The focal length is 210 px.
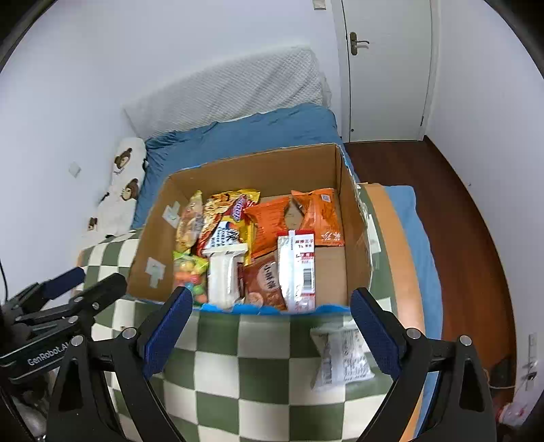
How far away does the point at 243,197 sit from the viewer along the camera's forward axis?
0.384m

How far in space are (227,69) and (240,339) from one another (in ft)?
4.920

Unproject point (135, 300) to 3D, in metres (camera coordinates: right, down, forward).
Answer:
(-0.276, 0.144, 0.349)

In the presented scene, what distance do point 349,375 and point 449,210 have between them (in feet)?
5.234

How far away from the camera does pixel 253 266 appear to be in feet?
1.062

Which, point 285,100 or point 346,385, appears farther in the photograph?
point 285,100

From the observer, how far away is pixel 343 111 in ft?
4.683

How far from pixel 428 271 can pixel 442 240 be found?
1213 millimetres

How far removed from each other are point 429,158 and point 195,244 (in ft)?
6.672

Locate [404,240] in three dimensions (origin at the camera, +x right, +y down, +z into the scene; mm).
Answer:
(213, 16, 283)

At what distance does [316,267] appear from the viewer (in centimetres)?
31.4

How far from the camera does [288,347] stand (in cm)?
26.3

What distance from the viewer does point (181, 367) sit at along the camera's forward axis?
27.8 cm

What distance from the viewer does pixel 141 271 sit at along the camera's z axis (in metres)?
0.298

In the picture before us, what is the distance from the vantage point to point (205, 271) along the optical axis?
31.7 cm

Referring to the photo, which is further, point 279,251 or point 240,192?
point 240,192

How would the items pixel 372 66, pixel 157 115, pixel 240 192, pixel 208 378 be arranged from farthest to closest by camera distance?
pixel 157 115 → pixel 372 66 → pixel 240 192 → pixel 208 378

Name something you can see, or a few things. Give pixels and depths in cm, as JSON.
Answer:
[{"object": "red-and-white sachet", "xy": [301, 269], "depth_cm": 29.7}, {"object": "box", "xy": [238, 173], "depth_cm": 36.8}, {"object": "white door", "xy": [384, 68], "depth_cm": 104.1}, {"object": "blanket", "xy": [258, 377], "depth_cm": 24.8}, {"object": "blue sheet", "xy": [245, 136], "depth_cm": 118.1}]
